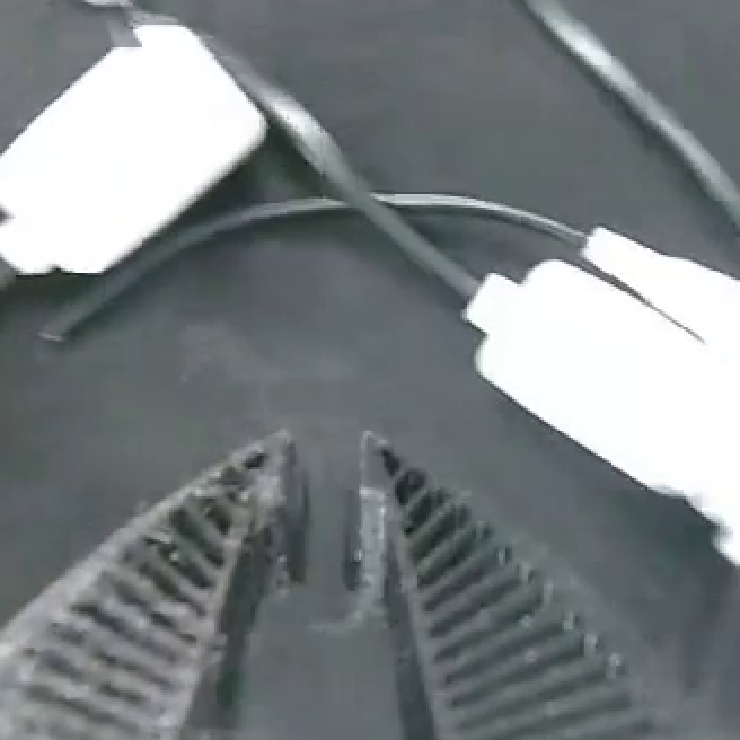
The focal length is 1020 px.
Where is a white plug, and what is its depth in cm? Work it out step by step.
Pixel: (156, 125)
Edge pixels: (2, 258), (219, 68)
Span in the image = √((219 - 2)² + (258 - 68)²) = 288 px
Physical span ≈ 6.0 cm
Depth = focal length × physical span / span in the image = 1020 × 6.0 / 288 = 21.2 cm
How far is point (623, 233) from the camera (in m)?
0.229
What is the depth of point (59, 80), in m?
0.230
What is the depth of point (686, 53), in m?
0.232
